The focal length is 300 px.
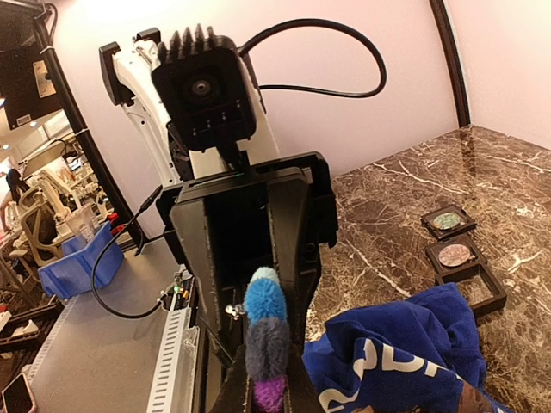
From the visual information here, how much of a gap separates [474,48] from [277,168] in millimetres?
753

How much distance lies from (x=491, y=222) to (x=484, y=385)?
267mm

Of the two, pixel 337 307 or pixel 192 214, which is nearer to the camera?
pixel 192 214

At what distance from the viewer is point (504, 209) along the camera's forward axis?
372 mm

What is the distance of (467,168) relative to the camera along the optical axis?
51.7 cm

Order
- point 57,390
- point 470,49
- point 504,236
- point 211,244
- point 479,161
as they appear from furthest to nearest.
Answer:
point 470,49 > point 479,161 > point 57,390 > point 504,236 > point 211,244

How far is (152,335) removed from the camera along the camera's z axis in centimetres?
43.5

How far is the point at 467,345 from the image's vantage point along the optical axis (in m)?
0.215

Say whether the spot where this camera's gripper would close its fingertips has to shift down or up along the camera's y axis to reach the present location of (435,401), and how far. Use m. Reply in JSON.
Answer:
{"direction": "down", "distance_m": 0.067}

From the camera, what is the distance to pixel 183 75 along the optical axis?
109 mm

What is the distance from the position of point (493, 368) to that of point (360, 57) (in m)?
0.679

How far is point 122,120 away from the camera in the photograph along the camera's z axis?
0.659 m

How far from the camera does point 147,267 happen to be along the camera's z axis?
660mm

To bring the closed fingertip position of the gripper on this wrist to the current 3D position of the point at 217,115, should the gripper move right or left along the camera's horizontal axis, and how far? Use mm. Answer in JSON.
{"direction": "left", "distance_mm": 23}

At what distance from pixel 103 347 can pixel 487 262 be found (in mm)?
633

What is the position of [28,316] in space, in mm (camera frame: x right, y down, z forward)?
(-676, 309, 603)

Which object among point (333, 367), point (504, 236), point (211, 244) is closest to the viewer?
point (211, 244)

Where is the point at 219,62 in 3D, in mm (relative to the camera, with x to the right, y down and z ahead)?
(-19, -58, 108)

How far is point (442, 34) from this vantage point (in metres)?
0.610

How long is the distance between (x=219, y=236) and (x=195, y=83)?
0.277ft

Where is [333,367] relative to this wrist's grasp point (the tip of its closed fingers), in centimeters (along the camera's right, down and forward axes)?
(4.1, 4.9, 6.9)

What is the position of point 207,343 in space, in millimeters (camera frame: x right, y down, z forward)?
(-88, 197, 388)

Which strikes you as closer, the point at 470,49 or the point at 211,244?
the point at 211,244

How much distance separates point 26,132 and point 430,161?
203.14 inches

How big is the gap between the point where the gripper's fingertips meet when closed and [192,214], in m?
0.083

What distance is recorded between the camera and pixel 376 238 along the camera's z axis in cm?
45.5

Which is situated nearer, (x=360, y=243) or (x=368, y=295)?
(x=368, y=295)
